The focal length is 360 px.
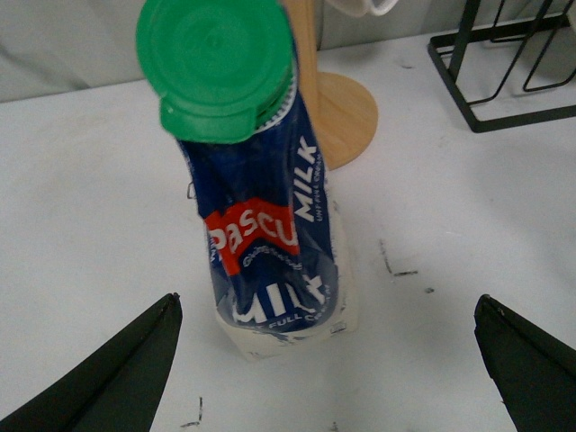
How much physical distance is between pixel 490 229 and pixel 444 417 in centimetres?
13.7

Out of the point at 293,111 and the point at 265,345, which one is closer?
the point at 293,111

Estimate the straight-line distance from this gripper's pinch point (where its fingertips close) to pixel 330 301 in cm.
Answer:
2.8

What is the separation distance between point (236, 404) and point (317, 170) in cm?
15.7

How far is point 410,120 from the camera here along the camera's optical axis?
0.336m

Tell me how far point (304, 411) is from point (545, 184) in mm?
250

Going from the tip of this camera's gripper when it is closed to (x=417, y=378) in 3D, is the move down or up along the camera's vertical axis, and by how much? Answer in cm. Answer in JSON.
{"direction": "down", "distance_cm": 7.5}

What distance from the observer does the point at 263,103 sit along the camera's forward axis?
70 millimetres

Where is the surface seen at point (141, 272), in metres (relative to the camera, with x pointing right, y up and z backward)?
(-0.114, -0.040, -0.280)

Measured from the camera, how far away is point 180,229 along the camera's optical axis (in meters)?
0.298

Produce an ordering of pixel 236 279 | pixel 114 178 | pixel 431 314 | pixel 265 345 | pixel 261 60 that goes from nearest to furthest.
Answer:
pixel 261 60
pixel 236 279
pixel 265 345
pixel 431 314
pixel 114 178

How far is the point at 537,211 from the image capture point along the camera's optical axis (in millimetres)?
270

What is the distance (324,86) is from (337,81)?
0.015 m

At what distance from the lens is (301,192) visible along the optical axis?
0.465 feet

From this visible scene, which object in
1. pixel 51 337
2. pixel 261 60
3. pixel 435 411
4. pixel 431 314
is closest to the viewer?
pixel 261 60

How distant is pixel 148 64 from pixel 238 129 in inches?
0.84

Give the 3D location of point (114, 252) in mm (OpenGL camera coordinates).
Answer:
(-142, -25, -293)

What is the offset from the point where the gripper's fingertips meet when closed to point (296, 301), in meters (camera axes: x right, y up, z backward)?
(-0.006, -0.005, -0.016)

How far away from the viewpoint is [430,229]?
0.272 meters

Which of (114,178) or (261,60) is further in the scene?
(114,178)

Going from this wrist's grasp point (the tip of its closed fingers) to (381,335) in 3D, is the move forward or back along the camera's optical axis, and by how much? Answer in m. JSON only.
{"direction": "forward", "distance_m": 0.133}

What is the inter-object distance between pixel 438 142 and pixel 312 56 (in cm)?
13.5

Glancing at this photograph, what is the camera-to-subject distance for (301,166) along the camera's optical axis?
5.64 inches

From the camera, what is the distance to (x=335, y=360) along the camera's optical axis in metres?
0.230

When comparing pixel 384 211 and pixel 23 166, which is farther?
pixel 23 166

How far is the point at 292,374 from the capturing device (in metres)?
0.228

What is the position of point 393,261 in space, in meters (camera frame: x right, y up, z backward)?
(0.077, -0.029, -0.261)
